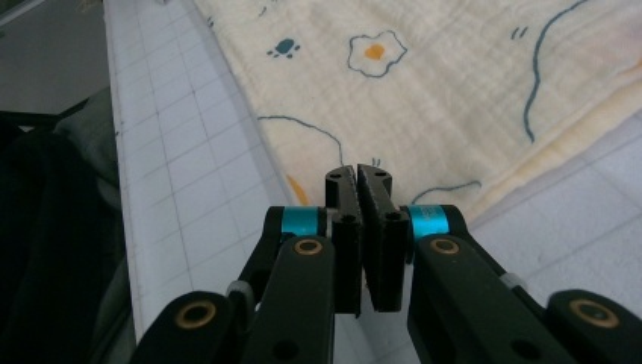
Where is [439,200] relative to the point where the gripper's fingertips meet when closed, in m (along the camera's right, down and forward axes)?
(0.033, 0.000, 0.002)

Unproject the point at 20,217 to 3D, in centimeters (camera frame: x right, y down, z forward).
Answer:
(-21.3, 2.6, 23.2)

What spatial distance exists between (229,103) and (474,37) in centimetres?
12.0

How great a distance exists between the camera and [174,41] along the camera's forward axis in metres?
0.213

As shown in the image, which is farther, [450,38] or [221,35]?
[221,35]

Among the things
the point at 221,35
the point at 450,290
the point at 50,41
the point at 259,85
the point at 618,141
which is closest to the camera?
the point at 450,290

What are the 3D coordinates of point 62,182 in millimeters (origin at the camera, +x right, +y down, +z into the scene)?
(-206, 1, 261)

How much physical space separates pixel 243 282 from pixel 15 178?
0.944 ft

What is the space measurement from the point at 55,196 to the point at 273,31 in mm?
208

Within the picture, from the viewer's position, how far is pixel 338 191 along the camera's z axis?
0.092 metres

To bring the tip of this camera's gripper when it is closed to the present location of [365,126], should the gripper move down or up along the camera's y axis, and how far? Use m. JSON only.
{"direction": "up", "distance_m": 0.030}

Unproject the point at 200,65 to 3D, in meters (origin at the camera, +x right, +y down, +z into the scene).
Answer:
(-0.070, -0.068, 0.193)

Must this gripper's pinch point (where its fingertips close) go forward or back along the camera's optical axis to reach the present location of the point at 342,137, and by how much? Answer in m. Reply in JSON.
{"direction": "forward", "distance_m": 0.027}

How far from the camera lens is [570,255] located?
0.096 meters

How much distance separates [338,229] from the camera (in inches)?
3.01

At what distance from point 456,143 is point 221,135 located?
106 mm

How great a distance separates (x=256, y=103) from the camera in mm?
164

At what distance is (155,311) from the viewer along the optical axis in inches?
4.95

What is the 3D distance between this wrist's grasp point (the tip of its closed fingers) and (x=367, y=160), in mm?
26

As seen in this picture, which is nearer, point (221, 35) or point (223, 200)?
point (223, 200)

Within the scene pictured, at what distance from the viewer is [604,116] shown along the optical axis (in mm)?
112

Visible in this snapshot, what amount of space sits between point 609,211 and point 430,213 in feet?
0.209

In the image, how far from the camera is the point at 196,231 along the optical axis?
13.8 cm

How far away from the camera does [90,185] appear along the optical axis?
0.928 feet

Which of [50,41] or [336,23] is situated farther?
[50,41]

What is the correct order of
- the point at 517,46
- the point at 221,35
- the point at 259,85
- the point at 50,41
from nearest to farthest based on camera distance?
1. the point at 517,46
2. the point at 259,85
3. the point at 221,35
4. the point at 50,41

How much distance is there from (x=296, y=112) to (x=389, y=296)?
0.099 metres
